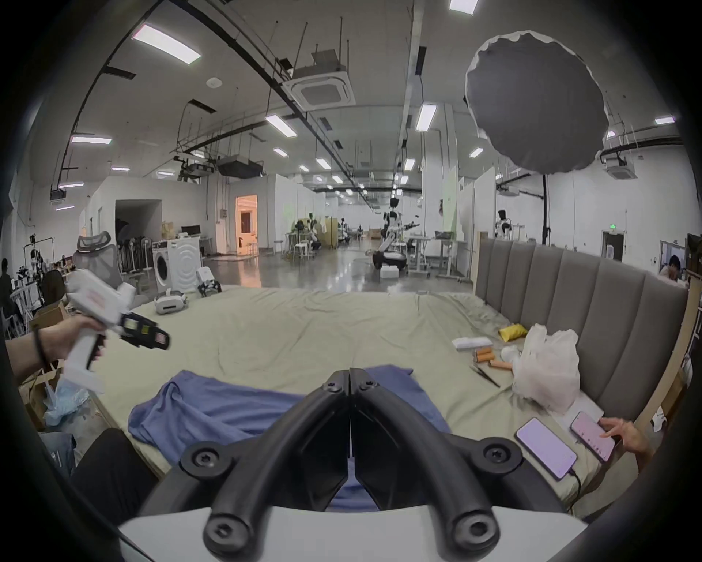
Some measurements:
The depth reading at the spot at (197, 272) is 112.8 cm.
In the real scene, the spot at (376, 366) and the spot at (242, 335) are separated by 49.0 cm, point to point.
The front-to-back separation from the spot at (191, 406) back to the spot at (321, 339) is 36.5 cm.
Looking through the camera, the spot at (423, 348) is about 62.0 cm away.
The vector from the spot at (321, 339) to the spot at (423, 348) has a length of 34.2 cm.
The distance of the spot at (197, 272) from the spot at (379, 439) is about 148.1 cm.
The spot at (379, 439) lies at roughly 6.7 cm from the camera.
